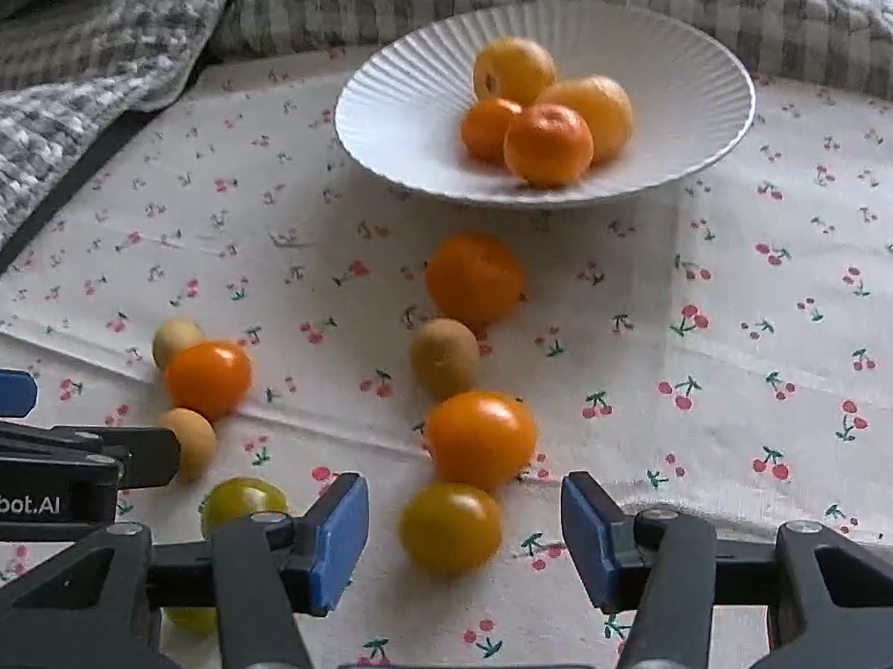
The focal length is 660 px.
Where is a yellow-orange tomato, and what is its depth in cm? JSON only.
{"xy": [480, 438], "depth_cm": 20.6}
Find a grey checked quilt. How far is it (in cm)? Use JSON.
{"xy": [810, 8], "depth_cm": 34.7}
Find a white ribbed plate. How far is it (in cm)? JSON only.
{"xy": [403, 108], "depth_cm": 34.2}
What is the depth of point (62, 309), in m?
0.316
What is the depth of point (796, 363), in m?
0.238
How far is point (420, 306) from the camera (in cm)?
28.1
